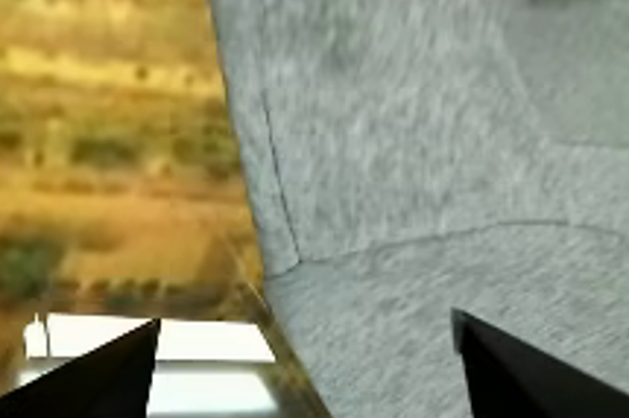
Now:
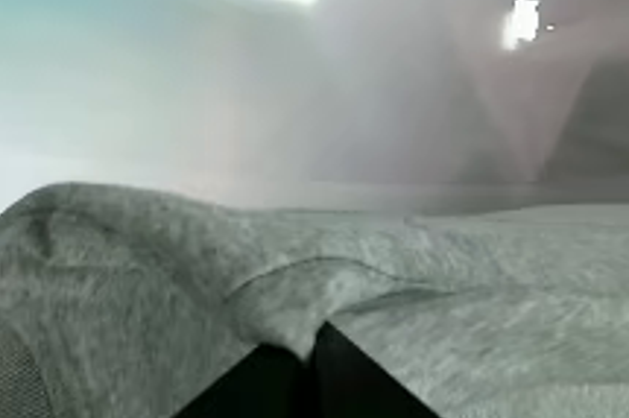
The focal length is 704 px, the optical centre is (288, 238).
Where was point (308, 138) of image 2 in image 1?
out of view
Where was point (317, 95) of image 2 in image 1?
out of view
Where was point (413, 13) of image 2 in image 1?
out of view
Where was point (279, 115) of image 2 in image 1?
out of view
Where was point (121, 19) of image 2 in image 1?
out of view
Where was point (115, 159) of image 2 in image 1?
out of view
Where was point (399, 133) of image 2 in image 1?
out of view
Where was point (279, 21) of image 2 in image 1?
out of view
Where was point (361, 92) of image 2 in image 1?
out of view
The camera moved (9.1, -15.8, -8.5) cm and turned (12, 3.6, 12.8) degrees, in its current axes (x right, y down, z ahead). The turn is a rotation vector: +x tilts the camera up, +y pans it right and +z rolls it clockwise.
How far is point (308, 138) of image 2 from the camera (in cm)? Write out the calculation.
Match in image 1: out of view, so can't triangulate
Depth ≈ 30.8 cm
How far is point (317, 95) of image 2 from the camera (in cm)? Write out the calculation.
Match in image 1: out of view, so can't triangulate
Depth ≈ 30.6 cm
